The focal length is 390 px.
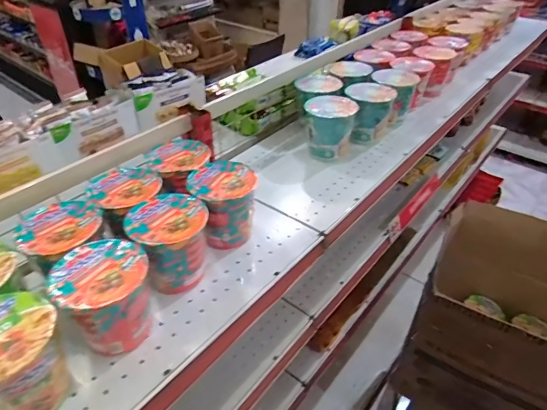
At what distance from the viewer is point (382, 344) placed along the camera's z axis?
1.402 metres

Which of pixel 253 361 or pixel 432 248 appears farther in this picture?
pixel 432 248

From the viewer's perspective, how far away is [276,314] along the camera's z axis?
0.810 metres

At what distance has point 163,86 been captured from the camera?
0.835 m

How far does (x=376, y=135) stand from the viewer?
2.894 feet

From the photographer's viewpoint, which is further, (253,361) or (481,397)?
(481,397)

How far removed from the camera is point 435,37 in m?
1.118

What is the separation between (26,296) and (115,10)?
2.303 metres

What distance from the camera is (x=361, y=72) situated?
96.3 centimetres

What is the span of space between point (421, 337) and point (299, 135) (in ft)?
1.819

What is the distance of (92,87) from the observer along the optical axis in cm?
251.2

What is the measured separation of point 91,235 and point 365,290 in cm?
84.7

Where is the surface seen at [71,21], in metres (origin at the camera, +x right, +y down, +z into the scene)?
(-1.216, -1.105, 2.327)

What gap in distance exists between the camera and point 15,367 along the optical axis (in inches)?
13.93

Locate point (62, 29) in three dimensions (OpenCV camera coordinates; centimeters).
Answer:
(-131.3, -109.1, 239.9)

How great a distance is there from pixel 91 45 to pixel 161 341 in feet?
8.044

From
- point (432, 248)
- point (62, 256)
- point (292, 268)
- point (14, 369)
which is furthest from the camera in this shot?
point (432, 248)

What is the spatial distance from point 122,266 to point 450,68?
1013 mm

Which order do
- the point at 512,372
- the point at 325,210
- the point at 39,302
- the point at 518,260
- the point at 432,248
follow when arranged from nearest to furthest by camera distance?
1. the point at 39,302
2. the point at 325,210
3. the point at 512,372
4. the point at 518,260
5. the point at 432,248

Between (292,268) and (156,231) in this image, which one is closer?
(156,231)

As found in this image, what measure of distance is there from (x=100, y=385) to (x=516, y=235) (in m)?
1.039

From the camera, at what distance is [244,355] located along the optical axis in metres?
0.755

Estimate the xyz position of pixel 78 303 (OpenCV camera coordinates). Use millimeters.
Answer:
(-207, 104, 412)
